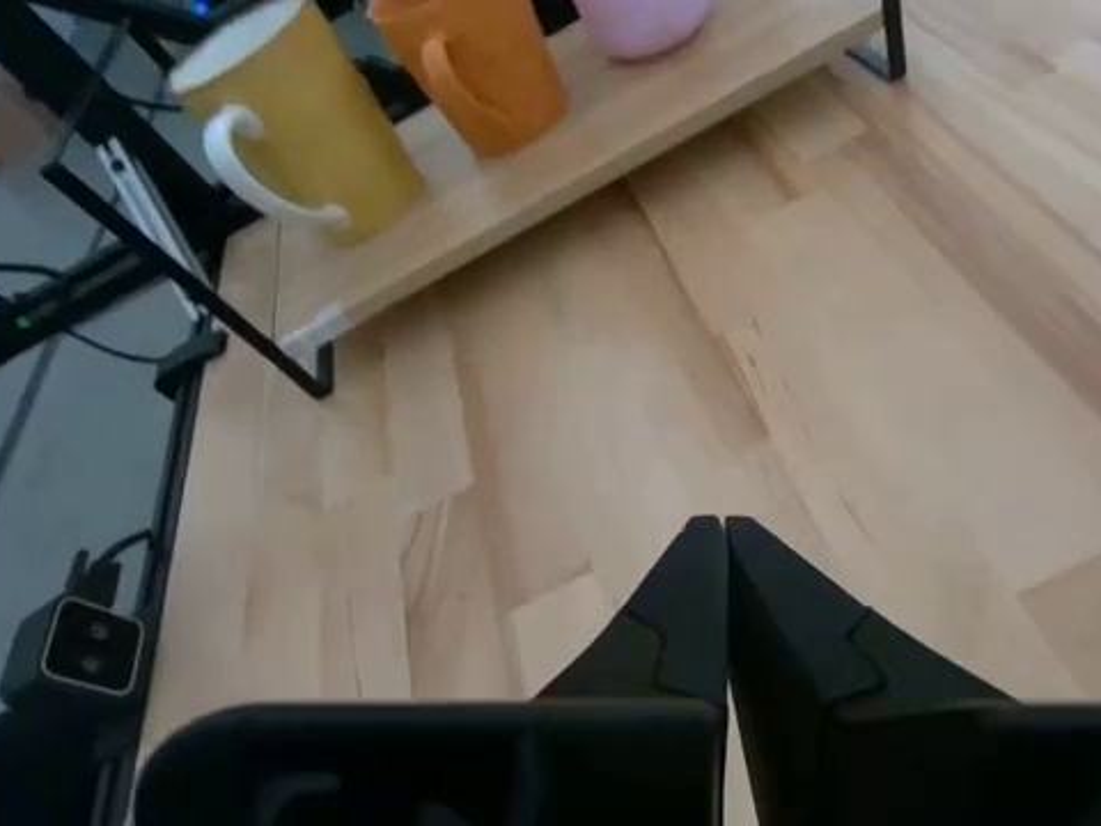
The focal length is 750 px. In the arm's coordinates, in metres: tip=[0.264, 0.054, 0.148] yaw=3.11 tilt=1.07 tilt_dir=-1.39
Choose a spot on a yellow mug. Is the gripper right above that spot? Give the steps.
Yellow mug: at (299, 104)
Where the gripper would land: (890, 789)
Offset right in the picture ≈ -0.231 m
Offset up in the picture ≈ 0.328 m
Picture right, in the arm's axes = (cos(yaw), sin(yaw)) = (cos(3.11), sin(3.11)) = (-1.000, 0.032)
Picture up, in the arm's axes = (-sin(yaw), cos(yaw)) = (-0.032, -1.000)
Move = offset right × picture right + offset up × picture up = -0.231 × (-1.000, 0.032) + 0.328 × (-0.032, -1.000) = (0.221, -0.335) m
Goal = tip + move = (0.264, 0.054) + (0.221, -0.335) = (0.485, -0.281) m
Distance to move = √(0.221² + (-0.335)²) = 0.401 m
Lined up (within 0.02 m)? 0.401 ≥ 0.02, so no
